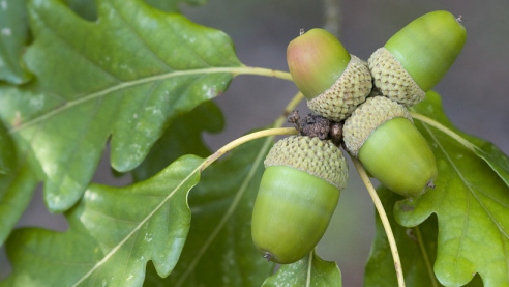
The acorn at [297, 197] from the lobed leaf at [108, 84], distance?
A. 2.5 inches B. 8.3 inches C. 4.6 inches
A
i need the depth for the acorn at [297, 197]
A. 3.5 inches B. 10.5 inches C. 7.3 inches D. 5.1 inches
C
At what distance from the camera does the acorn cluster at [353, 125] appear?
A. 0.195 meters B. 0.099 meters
A
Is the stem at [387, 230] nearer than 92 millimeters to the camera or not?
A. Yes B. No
B
